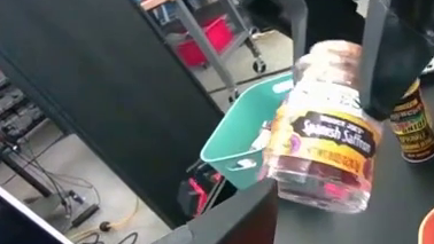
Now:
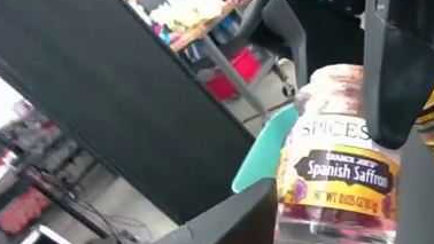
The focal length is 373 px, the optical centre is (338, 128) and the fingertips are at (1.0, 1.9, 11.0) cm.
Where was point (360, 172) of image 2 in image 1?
[349, 135]
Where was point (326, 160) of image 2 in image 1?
[320, 121]
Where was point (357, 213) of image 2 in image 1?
[342, 170]
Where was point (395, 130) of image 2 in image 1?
[383, 103]
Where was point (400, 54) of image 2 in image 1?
[396, 39]
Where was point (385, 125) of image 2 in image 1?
[376, 98]
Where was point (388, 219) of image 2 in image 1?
[367, 180]
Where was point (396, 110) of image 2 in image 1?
[387, 87]
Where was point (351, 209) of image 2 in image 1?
[338, 166]
